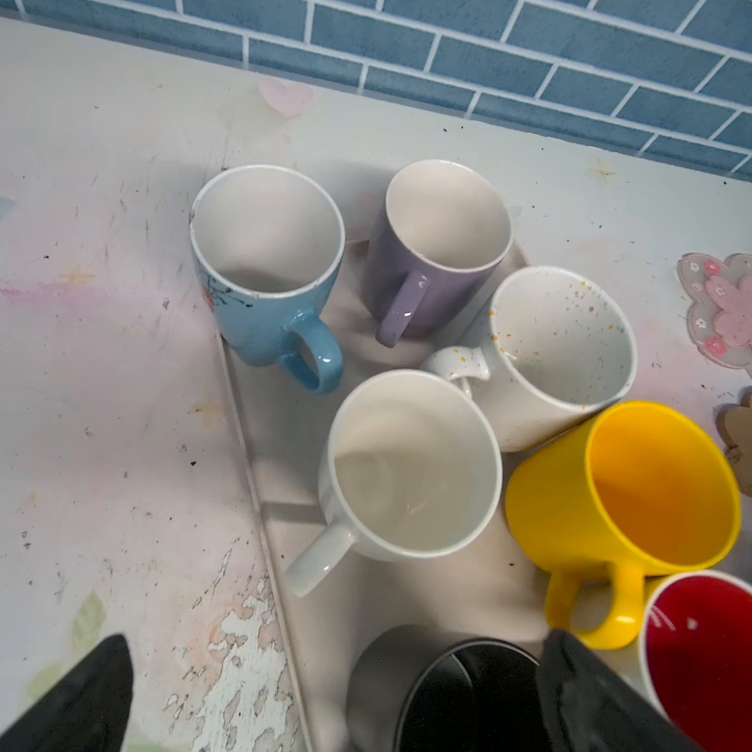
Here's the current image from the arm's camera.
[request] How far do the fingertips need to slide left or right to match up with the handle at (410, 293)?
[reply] 0.046 metres right
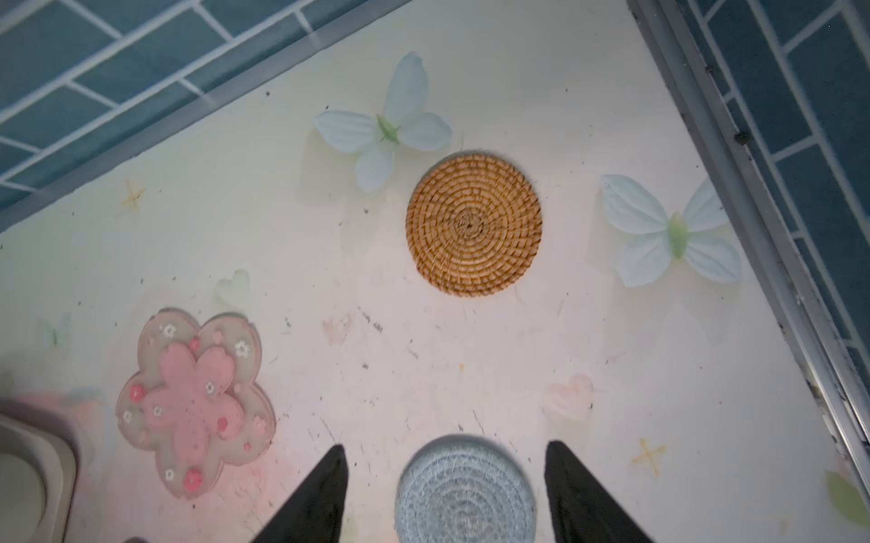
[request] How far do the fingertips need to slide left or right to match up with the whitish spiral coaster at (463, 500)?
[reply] 0.019 metres right
